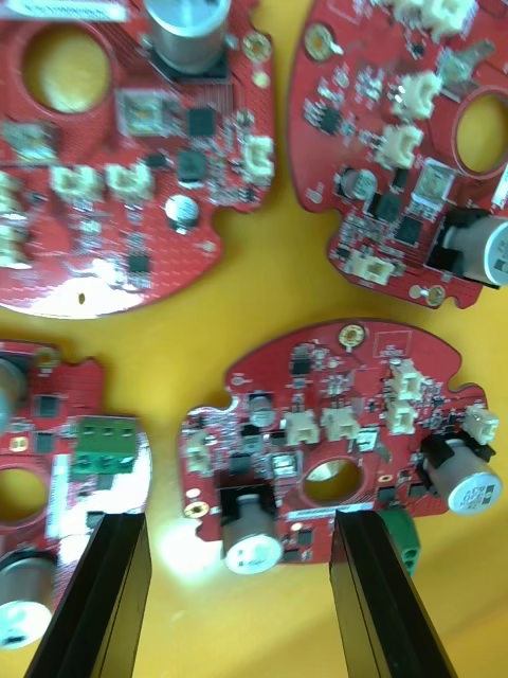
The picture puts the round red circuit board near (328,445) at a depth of 120mm.
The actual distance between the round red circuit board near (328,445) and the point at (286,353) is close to 33mm.
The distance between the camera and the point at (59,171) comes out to 85mm.
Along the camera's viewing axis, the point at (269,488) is 123mm out.
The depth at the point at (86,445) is 104mm.
